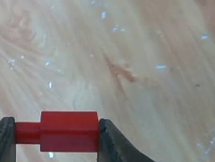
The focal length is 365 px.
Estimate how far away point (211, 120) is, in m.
0.22
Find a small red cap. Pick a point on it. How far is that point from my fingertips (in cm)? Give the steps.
Where the fingertips would meet: at (45, 126), depth ~ 14.9 cm
Small red cap: at (70, 131), depth ~ 14.2 cm
Forward = object depth - fingertip depth = 14.2 - 14.9 = -0.7 cm
Right of the fingertips ~ 1.0 cm
Down from the fingertips ~ 0.1 cm
Straight-line distance = sqrt(forward**2 + right**2 + down**2) = sqrt((-0.7)**2 + 1.0**2 + 0.1**2) = 1.2 cm
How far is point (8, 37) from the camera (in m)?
0.23
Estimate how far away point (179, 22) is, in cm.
20.8
